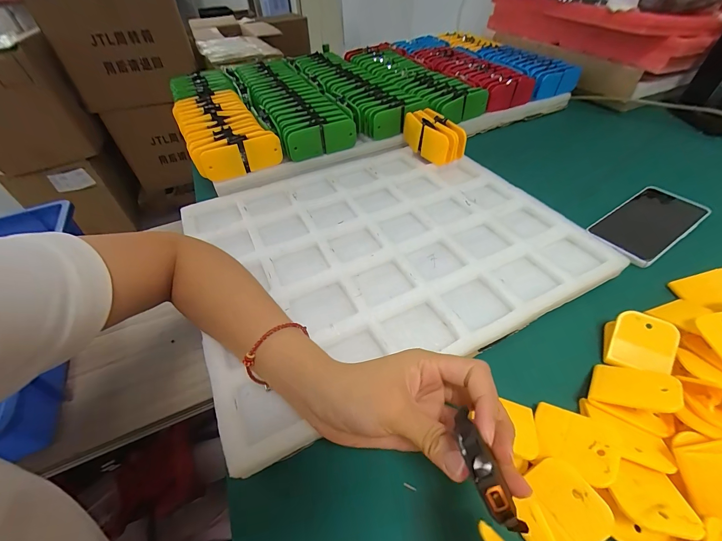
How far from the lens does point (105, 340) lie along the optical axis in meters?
0.438

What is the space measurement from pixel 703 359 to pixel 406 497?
0.287 metres

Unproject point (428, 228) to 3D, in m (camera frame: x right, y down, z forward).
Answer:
(0.084, -0.053, 0.389)

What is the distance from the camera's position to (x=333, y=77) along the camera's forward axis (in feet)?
2.139

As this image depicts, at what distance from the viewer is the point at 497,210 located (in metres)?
0.415

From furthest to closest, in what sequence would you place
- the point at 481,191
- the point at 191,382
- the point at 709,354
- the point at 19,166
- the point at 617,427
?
the point at 19,166, the point at 481,191, the point at 191,382, the point at 709,354, the point at 617,427

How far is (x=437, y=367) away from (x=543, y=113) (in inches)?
27.46

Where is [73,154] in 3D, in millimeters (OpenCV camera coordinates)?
(-1186, -483, 1293)

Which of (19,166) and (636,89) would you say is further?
(19,166)

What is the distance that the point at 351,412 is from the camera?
0.188m

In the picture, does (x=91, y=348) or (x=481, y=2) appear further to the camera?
(x=481, y=2)

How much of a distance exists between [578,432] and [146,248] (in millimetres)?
375

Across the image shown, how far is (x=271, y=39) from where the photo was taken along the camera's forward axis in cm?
177.4

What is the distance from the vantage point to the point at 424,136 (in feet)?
1.613

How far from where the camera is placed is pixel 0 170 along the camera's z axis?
123.5 cm

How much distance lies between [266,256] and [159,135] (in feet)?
5.128

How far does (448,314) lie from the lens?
30.5 centimetres

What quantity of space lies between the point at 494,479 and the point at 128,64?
5.741ft

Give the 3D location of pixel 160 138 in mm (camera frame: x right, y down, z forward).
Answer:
(-972, -642, 1516)

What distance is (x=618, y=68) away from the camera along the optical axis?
2.057ft

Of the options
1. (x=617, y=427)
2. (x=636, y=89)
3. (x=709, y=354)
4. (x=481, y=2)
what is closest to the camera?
(x=617, y=427)

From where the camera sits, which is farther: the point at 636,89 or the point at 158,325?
the point at 636,89

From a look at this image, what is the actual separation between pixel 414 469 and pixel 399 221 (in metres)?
0.279
